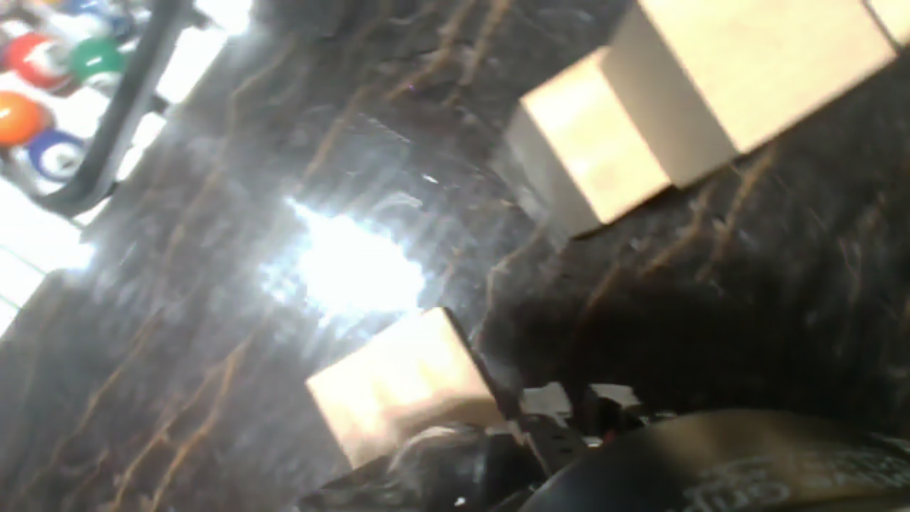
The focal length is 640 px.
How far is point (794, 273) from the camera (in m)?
0.32
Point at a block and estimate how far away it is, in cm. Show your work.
Location: (405, 386)
Edges: (334, 434), (472, 360)
Apparent size = sqrt((472 - 334)^2 + (434 - 360)^2) = 157 px
True size: about 5.8 cm
Distance from the camera = focal length * true size / apparent size = 640 * 5.8 / 157 = 23.6 cm
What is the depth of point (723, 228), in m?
0.32
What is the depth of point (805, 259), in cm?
31.8
